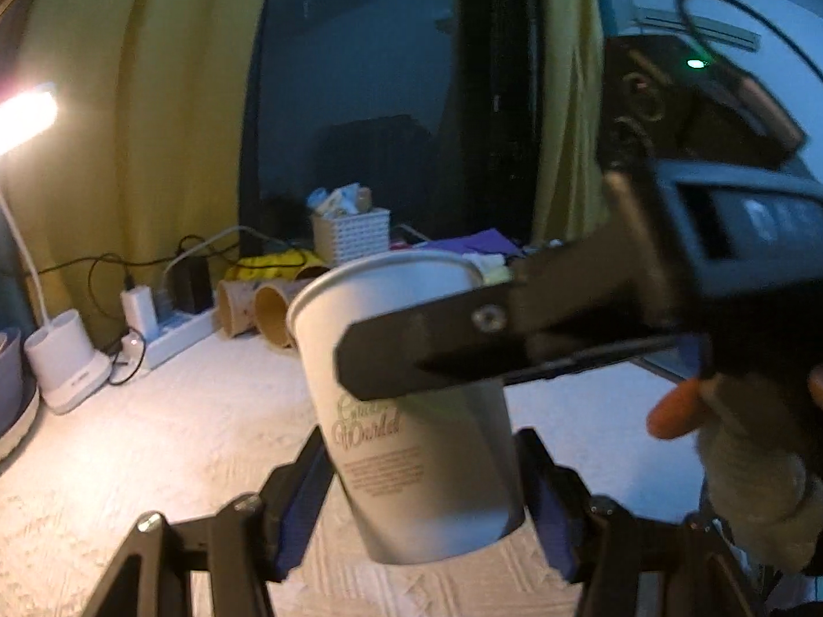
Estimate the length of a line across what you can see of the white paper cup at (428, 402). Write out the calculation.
Physical span ≈ 5.3 cm
Endpoints: (321, 429), (501, 384)
Apparent span = √((501 - 321)² + (429 - 384)²) = 186 px
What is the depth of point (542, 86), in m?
0.86
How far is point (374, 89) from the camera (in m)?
0.68
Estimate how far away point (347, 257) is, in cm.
51.1
